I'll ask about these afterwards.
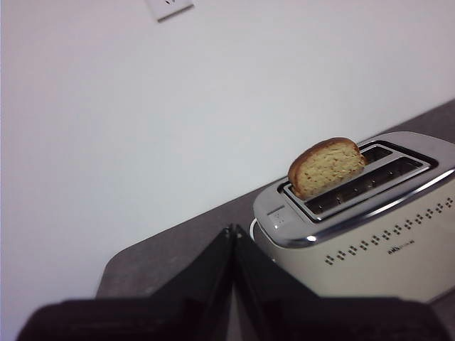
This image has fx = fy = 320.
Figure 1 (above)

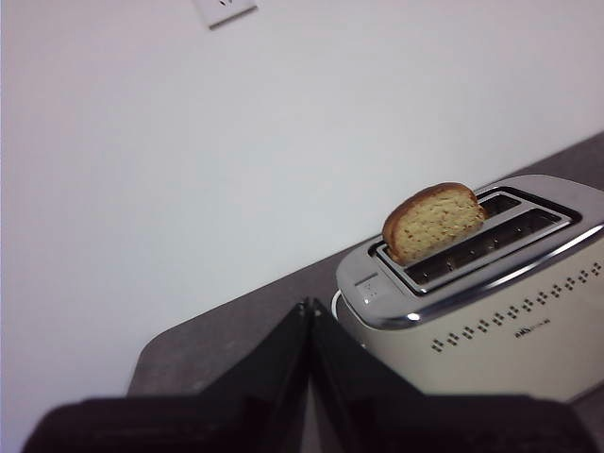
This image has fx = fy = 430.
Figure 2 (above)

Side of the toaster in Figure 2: right.
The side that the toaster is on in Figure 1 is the right.
